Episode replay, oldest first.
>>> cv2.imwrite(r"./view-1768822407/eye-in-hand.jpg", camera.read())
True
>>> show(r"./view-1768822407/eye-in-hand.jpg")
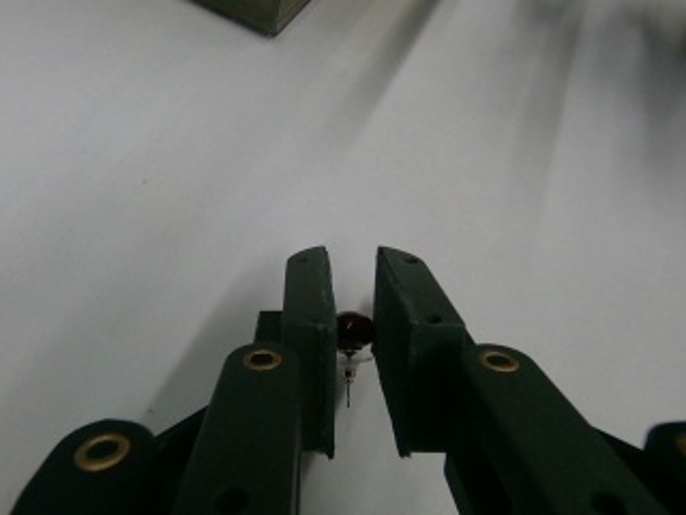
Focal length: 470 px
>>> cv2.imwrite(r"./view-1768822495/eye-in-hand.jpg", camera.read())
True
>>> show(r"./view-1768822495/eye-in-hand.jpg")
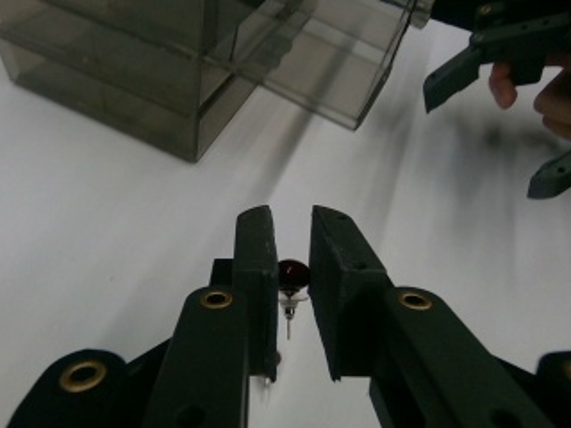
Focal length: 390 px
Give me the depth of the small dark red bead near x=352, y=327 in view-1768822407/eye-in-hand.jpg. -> About 10 cm from the camera.
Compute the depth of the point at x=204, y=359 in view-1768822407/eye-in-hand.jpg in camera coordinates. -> Around 11 cm.
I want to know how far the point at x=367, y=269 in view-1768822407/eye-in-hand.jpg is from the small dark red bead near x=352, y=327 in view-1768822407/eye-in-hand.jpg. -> It comes to 4 cm.
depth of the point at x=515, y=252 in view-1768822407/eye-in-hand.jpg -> I'd estimate 16 cm.
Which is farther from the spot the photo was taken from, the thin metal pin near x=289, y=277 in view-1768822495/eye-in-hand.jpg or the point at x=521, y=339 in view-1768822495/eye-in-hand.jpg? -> It's the point at x=521, y=339 in view-1768822495/eye-in-hand.jpg.
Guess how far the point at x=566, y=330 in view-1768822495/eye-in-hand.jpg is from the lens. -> Maybe 22 cm.
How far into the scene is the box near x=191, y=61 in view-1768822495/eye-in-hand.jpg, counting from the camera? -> Somewhere near 18 cm.
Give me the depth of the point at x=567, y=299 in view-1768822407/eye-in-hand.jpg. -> Roughly 15 cm.
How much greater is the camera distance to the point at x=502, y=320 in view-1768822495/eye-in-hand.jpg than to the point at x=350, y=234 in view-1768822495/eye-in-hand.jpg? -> The point at x=502, y=320 in view-1768822495/eye-in-hand.jpg is farther by 13 cm.
